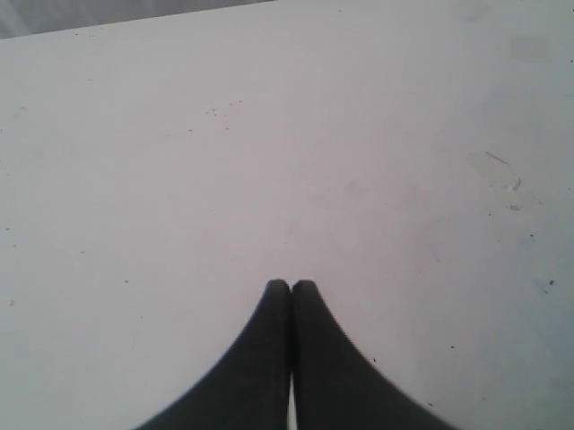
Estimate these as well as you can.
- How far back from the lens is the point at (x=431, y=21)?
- approx. 38.0 centimetres
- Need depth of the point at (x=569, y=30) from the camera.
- approx. 35.2 centimetres
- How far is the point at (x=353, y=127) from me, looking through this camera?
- approx. 32.5 centimetres
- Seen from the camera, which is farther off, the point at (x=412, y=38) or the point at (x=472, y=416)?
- the point at (x=412, y=38)
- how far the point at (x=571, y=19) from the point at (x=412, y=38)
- approx. 12.6 centimetres
